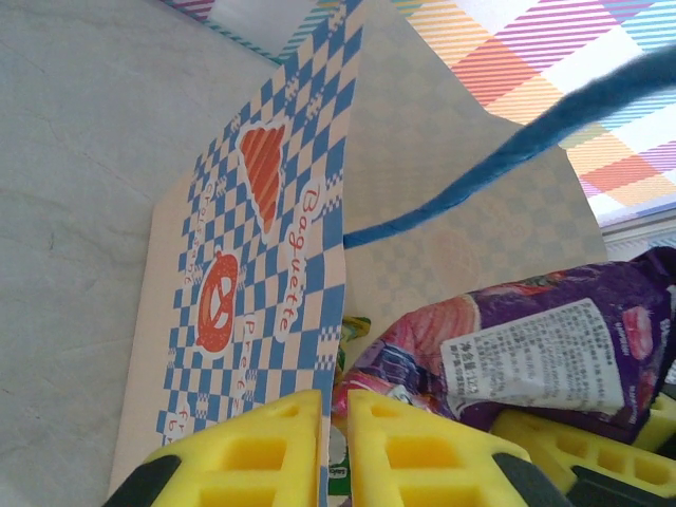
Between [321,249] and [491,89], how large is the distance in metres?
0.494

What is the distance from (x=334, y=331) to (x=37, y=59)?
0.380 meters

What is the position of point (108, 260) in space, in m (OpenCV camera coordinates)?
(-0.183, 0.004, 0.337)

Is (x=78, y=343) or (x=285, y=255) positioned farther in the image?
(x=78, y=343)

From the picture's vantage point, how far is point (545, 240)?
255 millimetres

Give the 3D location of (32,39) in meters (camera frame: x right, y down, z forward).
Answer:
(-0.249, -0.179, 0.342)

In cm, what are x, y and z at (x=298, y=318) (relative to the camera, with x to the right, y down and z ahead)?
(-1.1, 2.0, 13.0)

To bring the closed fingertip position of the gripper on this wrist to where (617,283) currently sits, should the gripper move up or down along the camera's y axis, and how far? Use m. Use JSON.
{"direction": "up", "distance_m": 0.025}

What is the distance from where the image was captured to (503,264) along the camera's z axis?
0.277 meters

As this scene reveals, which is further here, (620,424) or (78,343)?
(78,343)

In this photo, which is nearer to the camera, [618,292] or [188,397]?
[618,292]

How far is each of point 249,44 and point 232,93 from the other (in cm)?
8.1

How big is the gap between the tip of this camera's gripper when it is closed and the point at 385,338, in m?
0.047

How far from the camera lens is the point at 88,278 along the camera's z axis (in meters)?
0.326

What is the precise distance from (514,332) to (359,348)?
0.248m

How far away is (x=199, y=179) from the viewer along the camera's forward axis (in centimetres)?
26.0

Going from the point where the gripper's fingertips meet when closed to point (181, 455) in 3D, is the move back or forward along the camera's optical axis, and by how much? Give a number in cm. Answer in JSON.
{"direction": "back", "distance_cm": 3.0}

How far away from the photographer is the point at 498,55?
472 millimetres

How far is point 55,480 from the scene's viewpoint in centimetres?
28.7

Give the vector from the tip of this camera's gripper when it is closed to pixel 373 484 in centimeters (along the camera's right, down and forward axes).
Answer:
(0.5, -0.4, -3.7)

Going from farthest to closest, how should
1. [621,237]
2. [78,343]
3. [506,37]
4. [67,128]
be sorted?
[621,237]
[506,37]
[67,128]
[78,343]

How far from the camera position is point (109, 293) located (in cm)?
33.2

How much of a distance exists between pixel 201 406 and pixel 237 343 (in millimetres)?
44

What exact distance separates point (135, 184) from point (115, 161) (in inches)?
1.00

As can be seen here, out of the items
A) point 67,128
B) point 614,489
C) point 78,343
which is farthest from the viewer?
point 67,128

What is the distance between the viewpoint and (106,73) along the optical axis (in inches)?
14.55

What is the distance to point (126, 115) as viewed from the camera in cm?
37.1
